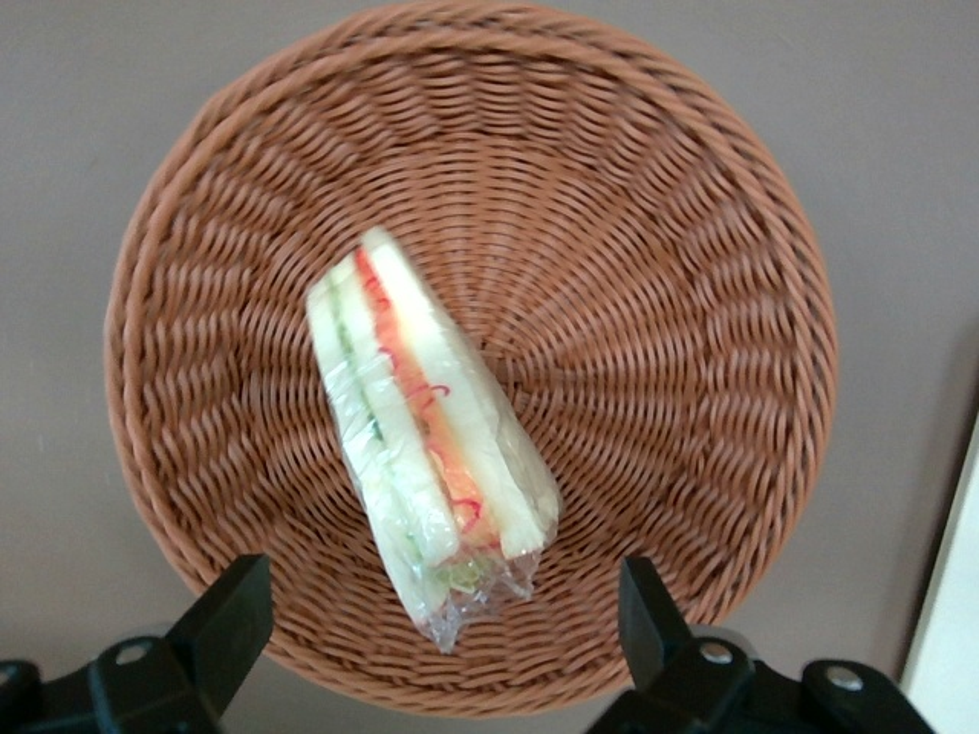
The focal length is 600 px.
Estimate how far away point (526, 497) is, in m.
0.180
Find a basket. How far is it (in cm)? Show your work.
Pixel: (597, 217)
Edges: (170, 561), (766, 151)
Span in the image = sqrt((766 - 170)**2 + (561 - 151)**2) = 723 px
Actual span ~ 29.0 cm
Distance from the camera = focal length * actual span / span in the image = 600 * 29.0 / 723 = 24.1 cm
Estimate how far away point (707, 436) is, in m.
0.276
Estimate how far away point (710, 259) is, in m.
0.257
